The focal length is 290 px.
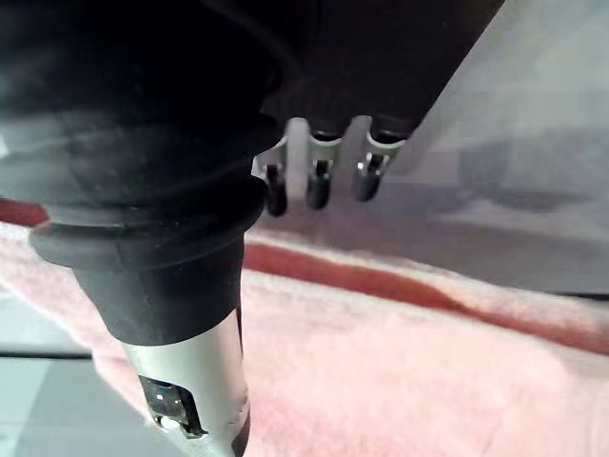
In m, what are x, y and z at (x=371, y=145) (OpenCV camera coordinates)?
(0.028, -0.035, 0.107)

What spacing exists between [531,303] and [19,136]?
0.709ft

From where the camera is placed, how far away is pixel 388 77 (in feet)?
0.226

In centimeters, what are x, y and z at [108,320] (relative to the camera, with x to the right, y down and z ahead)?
(-4.3, 1.9, 6.5)

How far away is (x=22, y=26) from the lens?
0.032 meters

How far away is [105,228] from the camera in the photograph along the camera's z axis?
0.053m

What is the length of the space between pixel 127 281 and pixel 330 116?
70 mm

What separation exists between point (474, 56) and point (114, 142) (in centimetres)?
11.3

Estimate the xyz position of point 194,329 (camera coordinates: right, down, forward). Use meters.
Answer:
(-0.024, 0.022, 0.067)

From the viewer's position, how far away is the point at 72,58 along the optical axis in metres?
0.033

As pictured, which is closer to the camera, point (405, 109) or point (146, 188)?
point (146, 188)

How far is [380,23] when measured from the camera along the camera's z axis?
56 millimetres

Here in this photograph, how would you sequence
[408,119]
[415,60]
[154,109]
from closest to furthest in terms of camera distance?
[154,109] → [415,60] → [408,119]

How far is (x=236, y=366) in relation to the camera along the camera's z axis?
0.083 meters

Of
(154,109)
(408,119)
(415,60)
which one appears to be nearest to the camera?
(154,109)

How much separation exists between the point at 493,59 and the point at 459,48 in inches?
2.06

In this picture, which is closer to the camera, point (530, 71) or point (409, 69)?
point (409, 69)

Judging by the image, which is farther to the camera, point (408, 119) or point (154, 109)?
point (408, 119)

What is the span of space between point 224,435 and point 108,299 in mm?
58

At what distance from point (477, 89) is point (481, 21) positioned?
0.194ft

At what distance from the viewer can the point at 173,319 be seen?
64 mm

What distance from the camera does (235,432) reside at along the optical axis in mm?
91

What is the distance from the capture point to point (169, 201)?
0.053 meters
